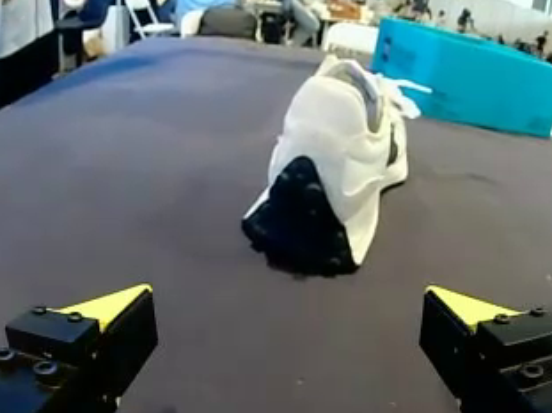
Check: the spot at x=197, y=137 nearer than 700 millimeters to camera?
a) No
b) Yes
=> b) Yes
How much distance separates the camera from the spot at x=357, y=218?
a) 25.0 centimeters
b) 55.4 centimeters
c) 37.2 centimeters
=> a) 25.0 centimeters
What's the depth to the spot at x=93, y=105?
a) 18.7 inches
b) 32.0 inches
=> a) 18.7 inches
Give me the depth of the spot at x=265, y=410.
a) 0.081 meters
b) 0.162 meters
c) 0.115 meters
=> b) 0.162 meters
